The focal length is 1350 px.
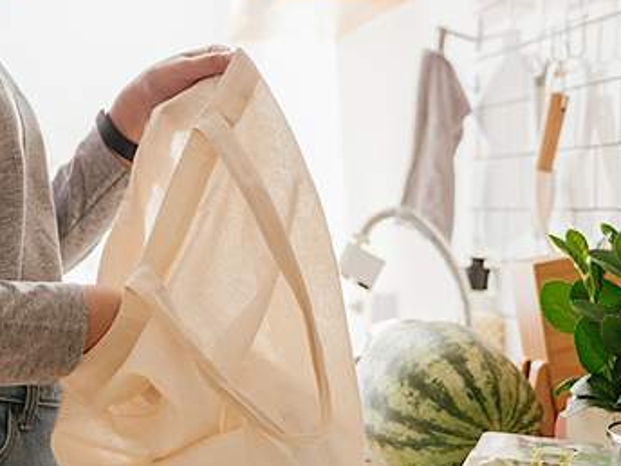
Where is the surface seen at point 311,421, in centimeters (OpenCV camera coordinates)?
(0, 15, 109)

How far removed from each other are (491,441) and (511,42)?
3.84 ft

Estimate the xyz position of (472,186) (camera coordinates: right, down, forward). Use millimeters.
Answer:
(285, -80, 2426)

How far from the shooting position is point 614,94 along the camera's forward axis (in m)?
1.76

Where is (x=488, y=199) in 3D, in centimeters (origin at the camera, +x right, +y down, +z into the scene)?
(30, -6, 233)

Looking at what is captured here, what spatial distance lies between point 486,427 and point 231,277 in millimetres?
485

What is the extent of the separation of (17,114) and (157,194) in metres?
0.15

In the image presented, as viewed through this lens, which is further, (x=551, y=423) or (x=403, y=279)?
(x=403, y=279)

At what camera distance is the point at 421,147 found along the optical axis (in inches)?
98.4

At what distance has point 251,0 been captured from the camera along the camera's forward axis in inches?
108

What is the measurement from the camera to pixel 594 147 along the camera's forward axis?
6.00 ft

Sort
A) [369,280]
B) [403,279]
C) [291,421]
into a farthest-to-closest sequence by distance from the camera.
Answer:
[403,279], [369,280], [291,421]

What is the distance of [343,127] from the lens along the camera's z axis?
3.42m

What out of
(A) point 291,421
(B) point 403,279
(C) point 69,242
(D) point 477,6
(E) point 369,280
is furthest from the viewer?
(B) point 403,279

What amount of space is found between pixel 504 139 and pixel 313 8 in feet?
2.06

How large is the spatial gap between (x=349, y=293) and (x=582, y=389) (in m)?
1.84

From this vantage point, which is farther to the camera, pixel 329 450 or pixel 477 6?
pixel 477 6

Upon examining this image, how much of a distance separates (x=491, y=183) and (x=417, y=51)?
0.62 meters

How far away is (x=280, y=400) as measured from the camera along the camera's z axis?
3.57 feet

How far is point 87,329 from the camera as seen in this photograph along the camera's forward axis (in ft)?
3.36

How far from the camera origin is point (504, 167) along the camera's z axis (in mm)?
2245

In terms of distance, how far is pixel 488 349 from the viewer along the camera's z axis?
1519mm

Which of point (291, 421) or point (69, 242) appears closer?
point (291, 421)
